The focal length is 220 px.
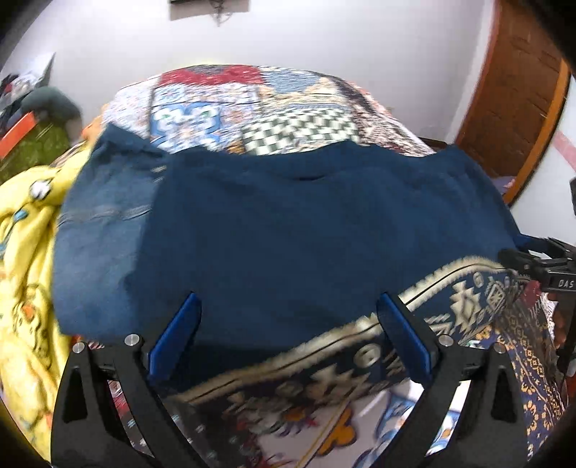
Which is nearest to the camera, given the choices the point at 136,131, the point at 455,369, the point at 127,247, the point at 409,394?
the point at 455,369

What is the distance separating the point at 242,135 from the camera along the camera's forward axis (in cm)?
31.2

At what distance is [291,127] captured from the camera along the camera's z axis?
28.6cm

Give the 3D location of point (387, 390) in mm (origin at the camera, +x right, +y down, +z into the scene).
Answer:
(66, 106, 108)

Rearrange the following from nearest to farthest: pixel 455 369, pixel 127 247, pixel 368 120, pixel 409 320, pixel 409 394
1. pixel 455 369
2. pixel 409 320
3. pixel 409 394
4. pixel 127 247
5. pixel 368 120

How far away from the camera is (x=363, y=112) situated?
0.417 m

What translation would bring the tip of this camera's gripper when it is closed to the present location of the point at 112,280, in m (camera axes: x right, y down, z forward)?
(-0.165, 0.011, 0.023)

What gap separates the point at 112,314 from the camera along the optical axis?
13.4cm

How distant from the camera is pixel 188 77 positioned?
35.7 centimetres

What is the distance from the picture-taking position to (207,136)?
34.7 centimetres

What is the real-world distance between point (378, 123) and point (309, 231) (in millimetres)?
423

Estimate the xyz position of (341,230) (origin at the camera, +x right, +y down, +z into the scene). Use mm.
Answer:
(35, -1, 143)

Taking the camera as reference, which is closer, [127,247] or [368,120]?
[127,247]

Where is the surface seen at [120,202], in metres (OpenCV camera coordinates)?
(-0.205, -0.036, 0.210)

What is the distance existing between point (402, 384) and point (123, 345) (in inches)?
6.32

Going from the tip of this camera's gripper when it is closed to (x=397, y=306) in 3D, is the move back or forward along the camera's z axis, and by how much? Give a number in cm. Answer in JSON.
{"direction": "back", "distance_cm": 4.4}

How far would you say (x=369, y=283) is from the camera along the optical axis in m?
0.124

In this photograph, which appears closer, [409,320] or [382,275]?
[409,320]

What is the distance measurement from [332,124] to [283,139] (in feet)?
0.308

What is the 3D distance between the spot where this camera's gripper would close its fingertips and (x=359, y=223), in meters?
0.066

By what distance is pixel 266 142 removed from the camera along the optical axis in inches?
11.39

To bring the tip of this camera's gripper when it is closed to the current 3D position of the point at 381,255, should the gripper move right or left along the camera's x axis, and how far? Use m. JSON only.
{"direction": "right", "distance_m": 0.060}

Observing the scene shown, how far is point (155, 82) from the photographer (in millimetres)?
328

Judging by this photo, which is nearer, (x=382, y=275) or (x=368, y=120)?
(x=382, y=275)

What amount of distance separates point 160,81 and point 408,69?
1.566 metres

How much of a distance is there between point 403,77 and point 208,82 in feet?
4.793

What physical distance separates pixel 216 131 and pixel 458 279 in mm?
401
